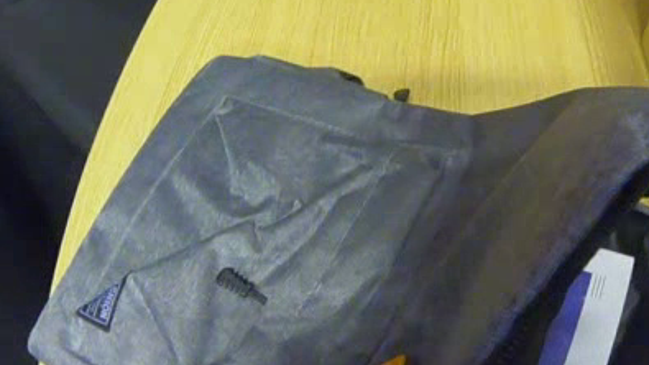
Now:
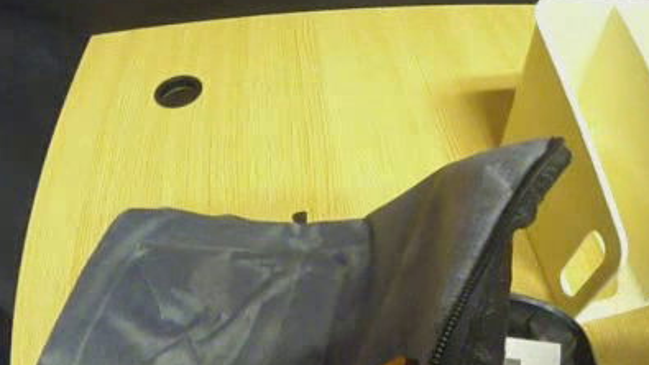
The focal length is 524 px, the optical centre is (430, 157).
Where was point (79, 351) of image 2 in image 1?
[136, 213]
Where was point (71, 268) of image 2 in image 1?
[151, 117]
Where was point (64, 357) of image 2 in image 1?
[120, 218]
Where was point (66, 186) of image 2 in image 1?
[168, 34]
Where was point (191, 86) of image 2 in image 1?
out of view
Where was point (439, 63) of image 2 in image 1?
out of view
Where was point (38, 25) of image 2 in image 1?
out of view
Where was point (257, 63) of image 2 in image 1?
out of view
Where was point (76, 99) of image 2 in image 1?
out of view
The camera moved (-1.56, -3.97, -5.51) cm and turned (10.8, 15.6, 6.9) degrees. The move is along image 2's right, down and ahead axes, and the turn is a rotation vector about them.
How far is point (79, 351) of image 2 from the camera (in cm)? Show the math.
Match in image 1: (136, 213)
Lens distortion: too large to triangulate
Depth by eye: about 29.3 cm
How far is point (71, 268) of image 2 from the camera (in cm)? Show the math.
Match in image 1: (151, 117)
Lens distortion: too large to triangulate
Depth by eye: about 37.2 cm
